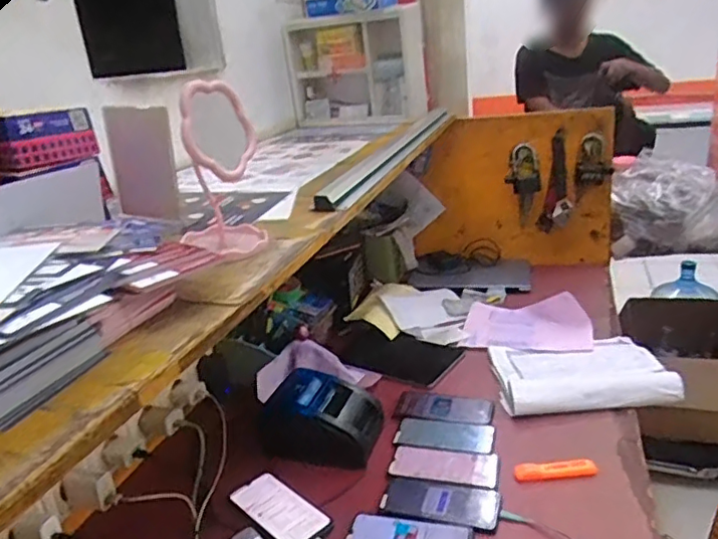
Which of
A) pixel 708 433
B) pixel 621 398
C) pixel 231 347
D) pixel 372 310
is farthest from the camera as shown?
pixel 708 433

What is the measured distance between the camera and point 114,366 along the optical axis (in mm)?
447

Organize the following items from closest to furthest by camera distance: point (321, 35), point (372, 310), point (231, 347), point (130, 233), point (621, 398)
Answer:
point (130, 233) < point (621, 398) < point (231, 347) < point (372, 310) < point (321, 35)

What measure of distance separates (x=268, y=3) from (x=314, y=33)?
0.465 feet

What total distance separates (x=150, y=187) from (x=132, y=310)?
32.5cm

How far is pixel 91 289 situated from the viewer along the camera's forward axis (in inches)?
16.90

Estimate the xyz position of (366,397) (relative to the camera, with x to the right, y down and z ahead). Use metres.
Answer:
(0.012, 0.222, 1.034)

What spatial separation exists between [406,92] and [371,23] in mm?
192

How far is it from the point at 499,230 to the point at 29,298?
4.994 ft

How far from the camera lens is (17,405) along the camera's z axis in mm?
395

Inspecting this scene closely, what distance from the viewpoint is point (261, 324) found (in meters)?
1.238

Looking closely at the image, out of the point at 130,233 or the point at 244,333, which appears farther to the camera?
the point at 244,333

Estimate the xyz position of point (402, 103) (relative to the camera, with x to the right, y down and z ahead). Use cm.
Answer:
(11.5, -44.0, 158.0)

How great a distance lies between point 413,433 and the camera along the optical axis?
1020 mm

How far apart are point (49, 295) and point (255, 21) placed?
1.323 m

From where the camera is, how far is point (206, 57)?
4.463 ft

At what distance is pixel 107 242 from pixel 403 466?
60.0 cm

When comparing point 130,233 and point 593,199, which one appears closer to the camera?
point 130,233

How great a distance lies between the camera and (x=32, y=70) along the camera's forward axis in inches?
34.54

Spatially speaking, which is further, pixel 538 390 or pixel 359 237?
pixel 359 237

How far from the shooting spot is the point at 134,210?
2.646 feet

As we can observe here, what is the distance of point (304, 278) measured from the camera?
4.603 ft

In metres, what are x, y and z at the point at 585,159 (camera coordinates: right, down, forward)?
(0.628, -0.304, 1.651)
